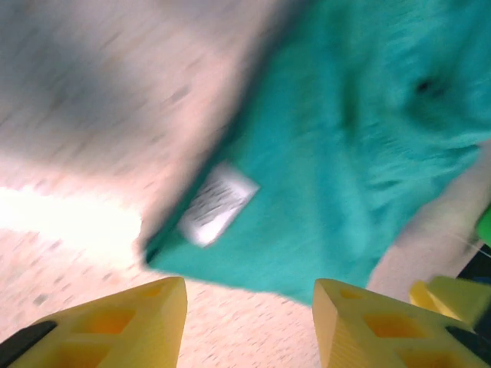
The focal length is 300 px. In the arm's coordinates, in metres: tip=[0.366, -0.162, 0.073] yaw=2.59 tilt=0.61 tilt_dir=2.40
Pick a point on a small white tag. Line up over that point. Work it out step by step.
Small white tag: pixel (227, 191)
Going straight down, the gripper lands at: (181, 207)
Offset right in the image ~ 0.019 m
Offset up in the image ~ 0.006 m
Image right, in the arm's axes = (cos(yaw), sin(yaw)) = (cos(2.59), sin(2.59)) = (-0.852, 0.524)
Image up, in the arm's axes = (-sin(yaw), cos(yaw)) = (-0.524, -0.852)
Move = offset right * image right + offset up * image up = 0.019 * (-0.852, 0.524) + 0.006 * (-0.524, -0.852) = (-0.019, 0.005) m
Goal = tip + move = (0.366, -0.162) + (-0.019, 0.005) = (0.347, -0.157) m
Length of the move = sqrt((-0.019)**2 + 0.005**2) = 0.01965 m
Lined up to begin with (within 0.02 m)? 0.01965 < 0.02, so yes
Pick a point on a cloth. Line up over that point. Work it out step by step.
Cloth: pixel (367, 113)
Going straight down, the gripper lands at: (181, 207)
Offset right in the image ~ 0.098 m
Offset up in the image ~ 0.026 m
Image right, in the arm's axes = (cos(yaw), sin(yaw)) = (cos(2.59), sin(2.59)) = (-0.852, 0.524)
Image up, in the arm's axes = (-sin(yaw), cos(yaw)) = (-0.524, -0.852)
Move = offset right * image right + offset up * image up = 0.098 * (-0.852, 0.524) + 0.026 * (-0.524, -0.852) = (-0.097, 0.029) m
Goal = tip + move = (0.366, -0.162) + (-0.097, 0.029) = (0.269, -0.133) m
Length of the move = sqrt((-0.097)**2 + 0.029**2) = 0.101 m
Lined up to begin with (within 0.02 m)? 0.101 >= 0.02, so no
